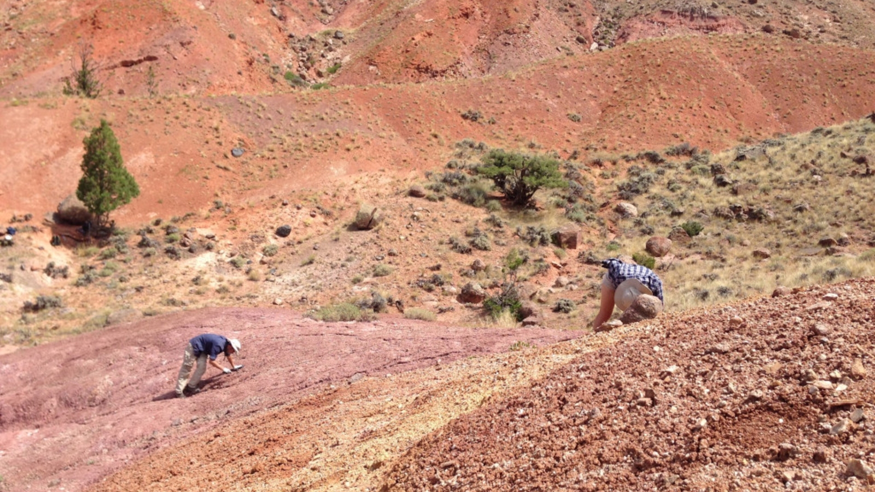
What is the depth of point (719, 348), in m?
5.031
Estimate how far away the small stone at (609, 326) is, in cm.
749.2
